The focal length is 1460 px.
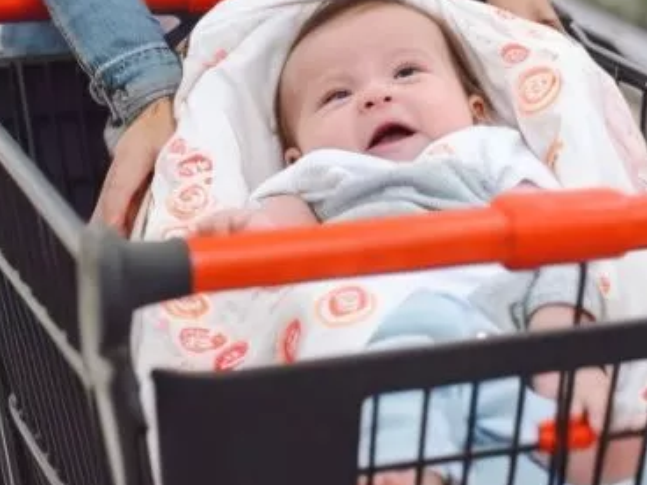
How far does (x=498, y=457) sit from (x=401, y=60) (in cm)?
58

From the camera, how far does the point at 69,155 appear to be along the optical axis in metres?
1.56

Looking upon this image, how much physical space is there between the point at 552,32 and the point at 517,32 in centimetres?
4

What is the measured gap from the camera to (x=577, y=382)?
1.07m

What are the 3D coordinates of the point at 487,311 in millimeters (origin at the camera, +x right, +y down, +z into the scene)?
(131, 55, 1159)

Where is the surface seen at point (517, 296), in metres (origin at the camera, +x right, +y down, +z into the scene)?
(0.15, 0.04, 1.16)

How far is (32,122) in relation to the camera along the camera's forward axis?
1.52 metres

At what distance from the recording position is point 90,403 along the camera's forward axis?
2.92 ft

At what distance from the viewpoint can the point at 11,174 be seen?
37.4 inches

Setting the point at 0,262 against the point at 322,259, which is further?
the point at 0,262

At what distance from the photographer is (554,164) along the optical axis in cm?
144

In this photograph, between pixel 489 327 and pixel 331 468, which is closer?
pixel 331 468

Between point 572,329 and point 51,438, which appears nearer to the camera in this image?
point 572,329

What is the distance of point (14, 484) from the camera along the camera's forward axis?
4.27 ft

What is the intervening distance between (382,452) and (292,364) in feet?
0.82

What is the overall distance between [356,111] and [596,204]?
0.60 meters

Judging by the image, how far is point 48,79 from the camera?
1.51 m

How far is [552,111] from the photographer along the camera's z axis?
57.4 inches

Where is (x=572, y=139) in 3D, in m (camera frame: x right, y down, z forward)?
(0.25, -0.10, 1.43)

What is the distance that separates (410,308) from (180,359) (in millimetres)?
228

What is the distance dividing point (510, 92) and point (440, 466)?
593 millimetres
